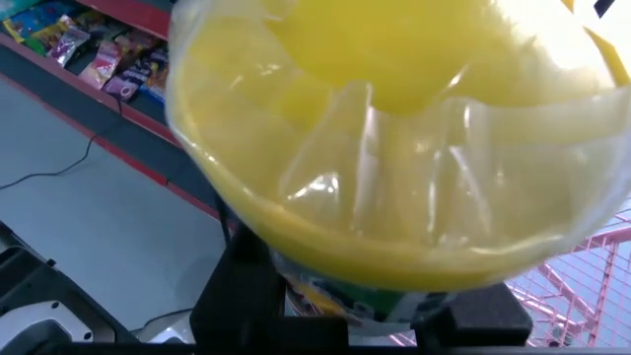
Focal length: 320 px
<question>i need the depth for the surface at 87,93</question>
<answer>Approximately 104.6 centimeters</answer>
<question>Can you tell how far the surface at 70,174 is from the camera?</question>
<answer>Approximately 141.6 centimeters</answer>
<question>Need depth of the surface at 159,166 from the camera.</question>
<answer>Approximately 129.9 centimeters</answer>
